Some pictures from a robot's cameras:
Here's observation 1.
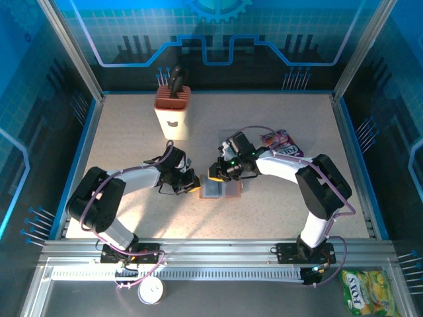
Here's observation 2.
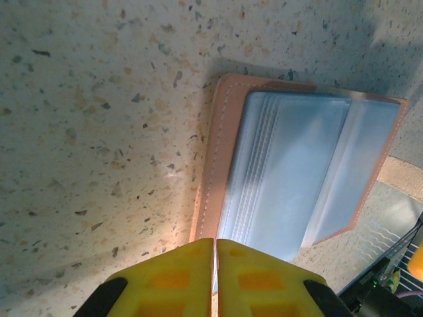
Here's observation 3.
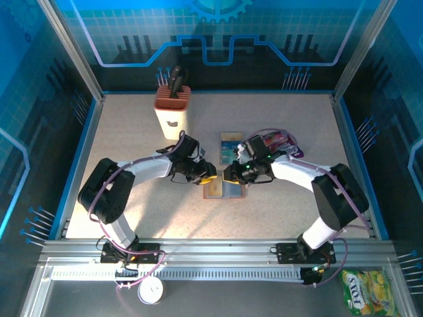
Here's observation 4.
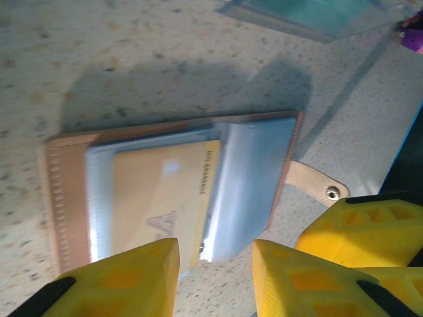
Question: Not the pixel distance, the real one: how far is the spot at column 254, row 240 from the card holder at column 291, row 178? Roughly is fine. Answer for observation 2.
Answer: Approximately 0.03 metres.

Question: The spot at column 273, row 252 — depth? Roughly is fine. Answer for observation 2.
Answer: Approximately 0.13 metres.

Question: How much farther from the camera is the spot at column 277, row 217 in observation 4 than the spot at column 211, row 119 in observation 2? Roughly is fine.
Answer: 0.15 metres.

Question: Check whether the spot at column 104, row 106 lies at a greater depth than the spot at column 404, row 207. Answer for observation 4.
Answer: No.

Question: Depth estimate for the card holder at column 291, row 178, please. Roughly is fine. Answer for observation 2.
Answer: Approximately 0.11 metres.

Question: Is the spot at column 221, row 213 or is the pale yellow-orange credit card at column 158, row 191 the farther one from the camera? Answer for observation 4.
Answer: The spot at column 221, row 213.

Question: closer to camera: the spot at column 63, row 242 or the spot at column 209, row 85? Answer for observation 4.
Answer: The spot at column 63, row 242.

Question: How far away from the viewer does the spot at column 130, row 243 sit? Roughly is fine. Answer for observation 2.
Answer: Approximately 0.09 metres.

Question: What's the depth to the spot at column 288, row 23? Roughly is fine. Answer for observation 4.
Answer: Approximately 0.14 metres.

